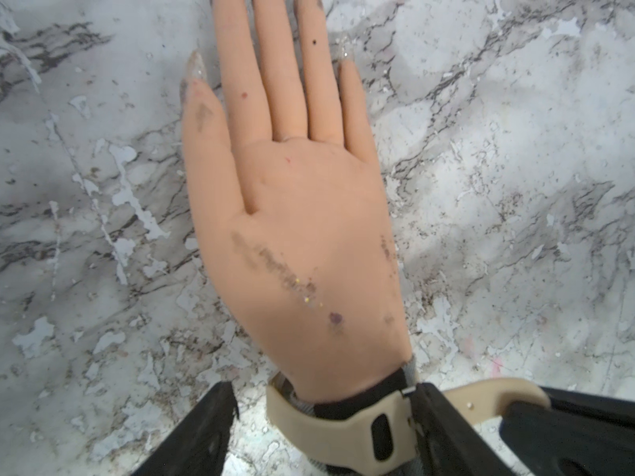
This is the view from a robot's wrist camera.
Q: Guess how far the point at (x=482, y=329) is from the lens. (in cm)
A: 15.6 centimeters
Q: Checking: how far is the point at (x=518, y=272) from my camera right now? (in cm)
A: 16.3 centimeters
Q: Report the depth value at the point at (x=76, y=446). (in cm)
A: 11.4 centimeters
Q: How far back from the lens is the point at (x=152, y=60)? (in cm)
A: 12.5 centimeters
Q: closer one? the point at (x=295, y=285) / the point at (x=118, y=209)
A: the point at (x=295, y=285)
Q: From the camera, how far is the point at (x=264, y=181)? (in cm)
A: 10.4 centimeters
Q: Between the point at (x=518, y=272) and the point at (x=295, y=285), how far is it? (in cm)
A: 14.7 centimeters
